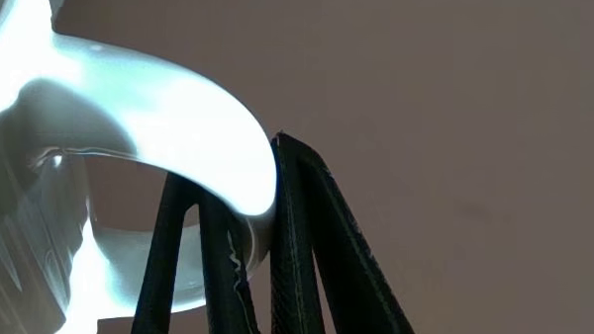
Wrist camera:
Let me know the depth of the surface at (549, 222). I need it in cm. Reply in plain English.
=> Along the camera's viewing axis, the surface at (549, 222) is 47cm out.
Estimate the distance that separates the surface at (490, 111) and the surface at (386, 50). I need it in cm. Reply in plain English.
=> The actual distance between the surface at (490, 111) and the surface at (386, 50) is close to 8cm.
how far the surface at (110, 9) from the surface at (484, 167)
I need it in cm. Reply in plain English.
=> The distance separating the surface at (110, 9) and the surface at (484, 167) is roughly 31cm.
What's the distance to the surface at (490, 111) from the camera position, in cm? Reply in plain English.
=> The camera is separated from the surface at (490, 111) by 46cm.
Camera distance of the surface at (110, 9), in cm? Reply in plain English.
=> The depth of the surface at (110, 9) is 50cm.
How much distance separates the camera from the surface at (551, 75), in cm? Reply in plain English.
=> Relative to the camera, the surface at (551, 75) sits at a depth of 44cm.
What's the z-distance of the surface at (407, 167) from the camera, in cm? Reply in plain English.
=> The picture puts the surface at (407, 167) at a depth of 48cm.
